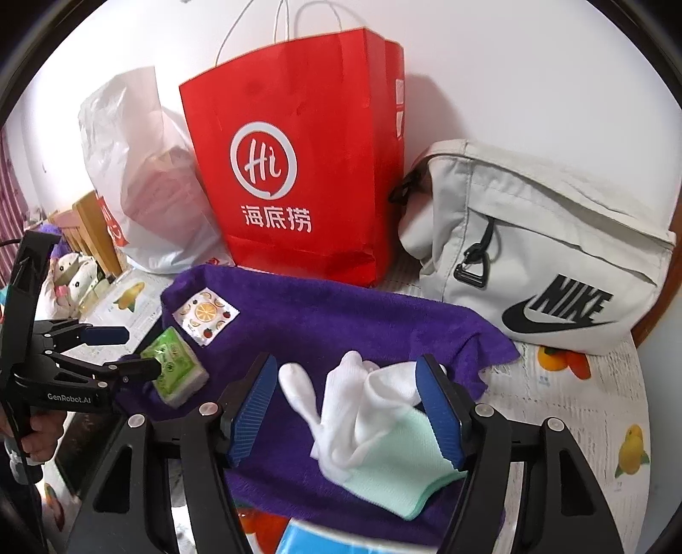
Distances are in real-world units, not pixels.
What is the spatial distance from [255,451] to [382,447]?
0.113 meters

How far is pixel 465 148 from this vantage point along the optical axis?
6.97 inches

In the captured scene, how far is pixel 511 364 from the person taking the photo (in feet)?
0.730

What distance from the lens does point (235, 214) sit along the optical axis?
0.965 ft

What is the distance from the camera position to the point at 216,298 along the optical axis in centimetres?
29.8

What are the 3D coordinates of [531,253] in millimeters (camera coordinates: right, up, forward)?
(156, 31, 181)

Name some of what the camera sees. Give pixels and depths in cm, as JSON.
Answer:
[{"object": "green tissue pack", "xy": [174, 366], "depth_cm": 20.4}, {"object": "purple towel", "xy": [341, 315], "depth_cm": 27.1}, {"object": "grey Nike bag", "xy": [532, 264], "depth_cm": 18.3}, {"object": "fruit-print packet", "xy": [206, 314], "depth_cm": 27.8}, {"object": "mint cuff", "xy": [405, 458], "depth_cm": 13.1}]

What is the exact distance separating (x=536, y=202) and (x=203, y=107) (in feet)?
1.109

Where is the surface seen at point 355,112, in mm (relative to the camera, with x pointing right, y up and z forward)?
(7, 139, 172)

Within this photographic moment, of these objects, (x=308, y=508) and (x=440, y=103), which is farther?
(x=440, y=103)

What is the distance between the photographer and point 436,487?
4.85 inches

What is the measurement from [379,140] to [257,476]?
0.968ft

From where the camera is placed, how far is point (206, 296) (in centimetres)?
29.4

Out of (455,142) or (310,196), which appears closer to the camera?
(455,142)

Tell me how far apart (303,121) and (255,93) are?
59 millimetres

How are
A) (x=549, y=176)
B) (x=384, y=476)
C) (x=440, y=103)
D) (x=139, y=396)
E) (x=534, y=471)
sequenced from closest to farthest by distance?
1. (x=534, y=471)
2. (x=384, y=476)
3. (x=549, y=176)
4. (x=139, y=396)
5. (x=440, y=103)

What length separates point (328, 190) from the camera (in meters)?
0.228

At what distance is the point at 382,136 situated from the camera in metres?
0.203
